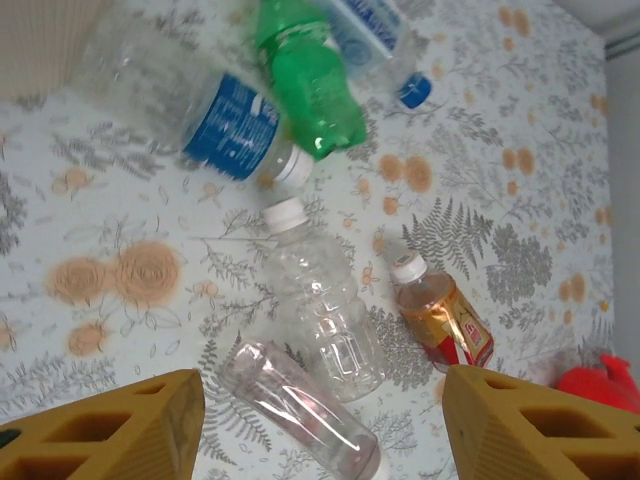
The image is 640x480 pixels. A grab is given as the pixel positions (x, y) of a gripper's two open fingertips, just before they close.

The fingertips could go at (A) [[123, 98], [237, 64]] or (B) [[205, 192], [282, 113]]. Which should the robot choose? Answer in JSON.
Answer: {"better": "B", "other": "slips"}

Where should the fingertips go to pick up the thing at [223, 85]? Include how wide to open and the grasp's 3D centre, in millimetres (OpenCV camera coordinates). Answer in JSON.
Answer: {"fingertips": [[180, 161], [284, 128]], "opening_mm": 86, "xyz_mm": [-57, -70, 283]}

